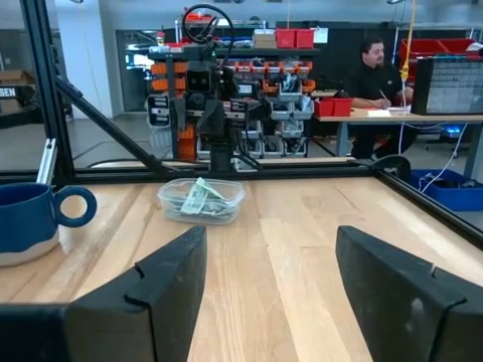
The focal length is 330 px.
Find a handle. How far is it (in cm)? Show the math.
Location: (72, 190)
Endpoints: (74, 187), (74, 226)
Size in the image = 226 - 187 = 39 px
True size: about 6.0 cm
Depth = focal length * true size / size in the image = 330 * 6.0 / 39 = 50.8 cm
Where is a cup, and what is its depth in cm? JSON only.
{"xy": [12, 215], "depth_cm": 41.1}
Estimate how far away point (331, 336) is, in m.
0.315
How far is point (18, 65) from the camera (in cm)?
471.4
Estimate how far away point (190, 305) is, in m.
0.086
